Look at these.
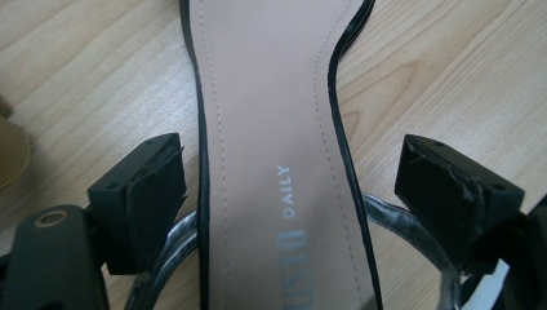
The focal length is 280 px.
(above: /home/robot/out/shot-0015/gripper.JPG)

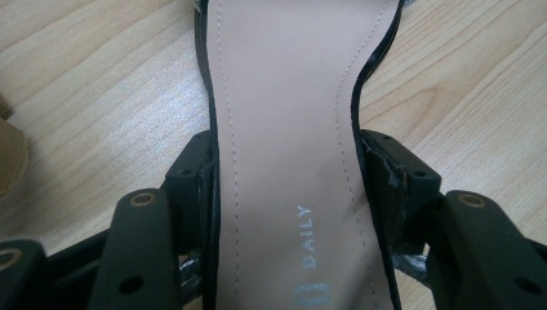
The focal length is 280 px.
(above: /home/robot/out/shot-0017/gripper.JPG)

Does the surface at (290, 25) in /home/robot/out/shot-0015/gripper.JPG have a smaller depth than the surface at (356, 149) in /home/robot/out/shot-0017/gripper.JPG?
No.
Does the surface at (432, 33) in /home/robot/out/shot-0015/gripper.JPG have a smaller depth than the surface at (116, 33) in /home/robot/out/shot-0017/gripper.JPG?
No.
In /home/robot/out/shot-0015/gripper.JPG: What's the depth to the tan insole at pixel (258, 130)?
Around 9.2 cm.
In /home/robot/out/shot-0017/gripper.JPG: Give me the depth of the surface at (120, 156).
Around 10.9 cm.
